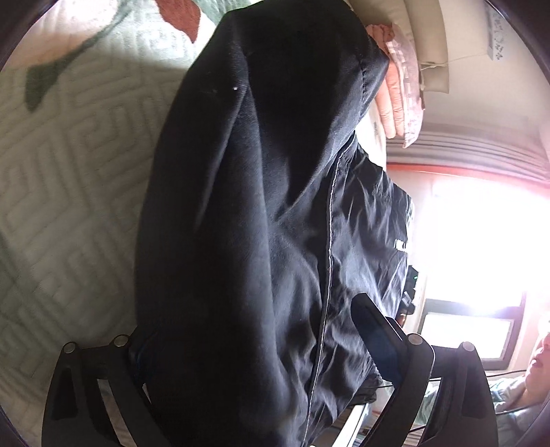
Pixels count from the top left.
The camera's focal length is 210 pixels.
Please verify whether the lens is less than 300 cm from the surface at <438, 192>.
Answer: yes
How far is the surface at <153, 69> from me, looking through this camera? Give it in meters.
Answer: 0.080
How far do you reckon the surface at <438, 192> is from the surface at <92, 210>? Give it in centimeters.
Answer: 205.3
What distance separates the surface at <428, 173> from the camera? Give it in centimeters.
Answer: 143.7
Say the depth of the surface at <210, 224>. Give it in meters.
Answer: 0.080
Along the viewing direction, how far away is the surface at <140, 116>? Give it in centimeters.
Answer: 8.2
